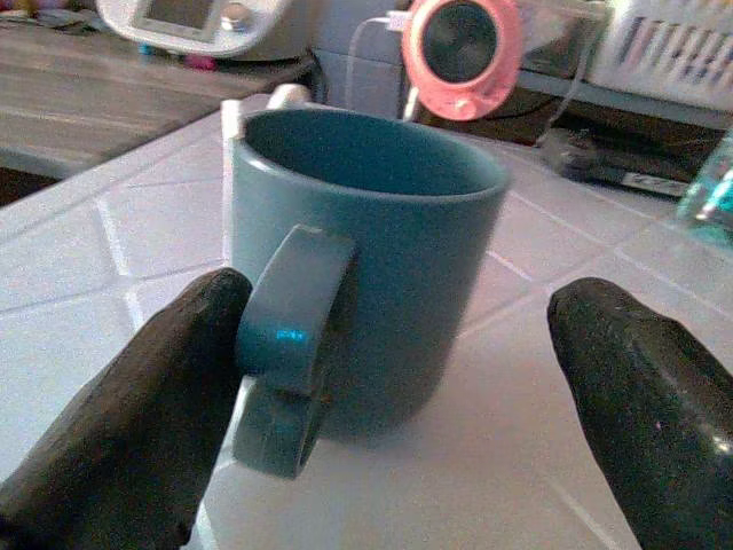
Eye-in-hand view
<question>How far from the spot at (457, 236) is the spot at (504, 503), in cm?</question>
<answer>8.6 cm</answer>
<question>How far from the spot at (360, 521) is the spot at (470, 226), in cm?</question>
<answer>8.7 cm</answer>
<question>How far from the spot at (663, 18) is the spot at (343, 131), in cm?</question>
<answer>49.5 cm</answer>
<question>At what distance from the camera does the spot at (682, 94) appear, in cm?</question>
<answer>51.7 cm</answer>
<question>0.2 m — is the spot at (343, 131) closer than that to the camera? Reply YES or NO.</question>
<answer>YES</answer>
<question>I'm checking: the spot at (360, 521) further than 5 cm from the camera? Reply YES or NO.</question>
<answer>YES</answer>
